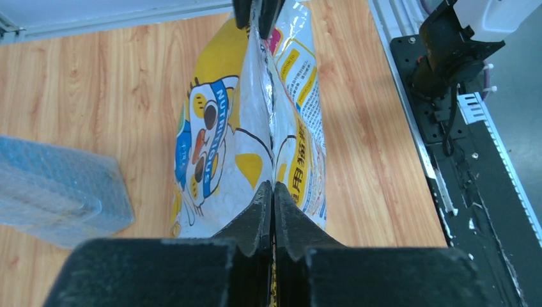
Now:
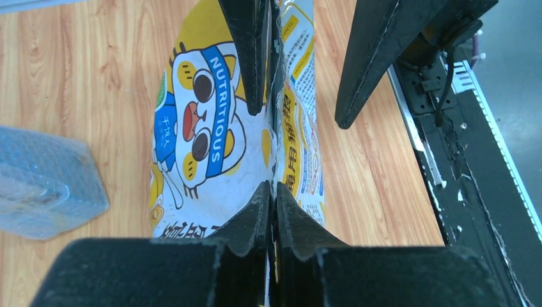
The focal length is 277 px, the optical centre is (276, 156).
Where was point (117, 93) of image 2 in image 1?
[146, 113]
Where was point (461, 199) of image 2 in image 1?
[472, 228]
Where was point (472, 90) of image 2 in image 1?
[483, 121]
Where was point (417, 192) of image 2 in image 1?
[428, 219]
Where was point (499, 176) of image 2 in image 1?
[510, 206]
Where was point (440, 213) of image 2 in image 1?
[451, 240]
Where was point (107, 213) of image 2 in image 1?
[131, 226]
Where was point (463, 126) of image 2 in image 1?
[475, 156]
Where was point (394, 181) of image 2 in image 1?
[406, 207]
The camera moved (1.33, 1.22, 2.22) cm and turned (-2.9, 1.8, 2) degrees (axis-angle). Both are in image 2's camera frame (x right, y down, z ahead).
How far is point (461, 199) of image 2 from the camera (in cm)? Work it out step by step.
Same point in image 1: (472, 228)
Lens distortion: small
Corrected for the turn = (472, 228) rotated by (2.9, -1.8, -2) degrees = (459, 205)
Disparity in y = 205 - 199 = 6 px, too small to triangulate
Depth by eye: about 38.2 cm
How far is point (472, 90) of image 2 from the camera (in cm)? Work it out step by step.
Same point in image 1: (483, 121)
Lens distortion: small
Corrected for the turn = (483, 121) rotated by (2.9, -1.8, -2) degrees = (470, 101)
Disparity in y = 101 - 90 = 11 px
Pixels from centre = 101 - 156 = -55 px
Depth = (focal length * move down - pixels from centre * move ahead) / disparity = (277 * 1.22 - (-55) * 2.22) / 11 = (337.94 - (-122.1)) / 11 = 460.04 / 11 = 41.8 cm
